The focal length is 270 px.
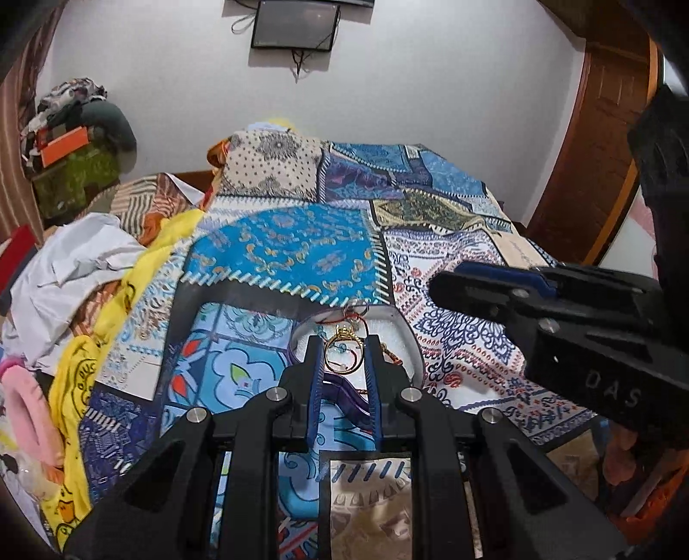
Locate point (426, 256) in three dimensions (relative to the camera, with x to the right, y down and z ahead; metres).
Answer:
(0.105, -0.028, 0.335)

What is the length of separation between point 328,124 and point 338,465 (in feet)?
4.889

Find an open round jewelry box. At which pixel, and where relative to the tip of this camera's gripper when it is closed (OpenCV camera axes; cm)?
(411, 345), offset (5.2, 1.8, 6.6)

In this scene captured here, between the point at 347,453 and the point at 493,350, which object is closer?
the point at 347,453

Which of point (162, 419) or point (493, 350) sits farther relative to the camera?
point (493, 350)

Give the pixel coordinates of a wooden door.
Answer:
[603,151]

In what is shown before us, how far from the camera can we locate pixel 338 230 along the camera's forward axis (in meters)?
0.358

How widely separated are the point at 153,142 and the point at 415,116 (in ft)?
5.046

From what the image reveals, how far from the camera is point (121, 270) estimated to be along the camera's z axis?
41.8 centimetres

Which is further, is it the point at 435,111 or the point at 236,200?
the point at 435,111

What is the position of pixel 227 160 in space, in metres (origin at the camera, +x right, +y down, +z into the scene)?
(-0.269, -0.268, 0.518)

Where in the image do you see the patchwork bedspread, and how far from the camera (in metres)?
[293,250], 0.298 metres

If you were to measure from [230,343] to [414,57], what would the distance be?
1588 mm

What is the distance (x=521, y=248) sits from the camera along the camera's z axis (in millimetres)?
408

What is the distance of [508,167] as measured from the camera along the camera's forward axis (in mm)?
1609

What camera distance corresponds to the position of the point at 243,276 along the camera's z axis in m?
0.239

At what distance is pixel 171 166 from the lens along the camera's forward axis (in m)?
1.202

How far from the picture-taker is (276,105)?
3.752 ft

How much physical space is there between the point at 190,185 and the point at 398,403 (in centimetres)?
97.0

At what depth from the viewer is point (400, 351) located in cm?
19.7

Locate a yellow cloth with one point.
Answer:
(78, 366)
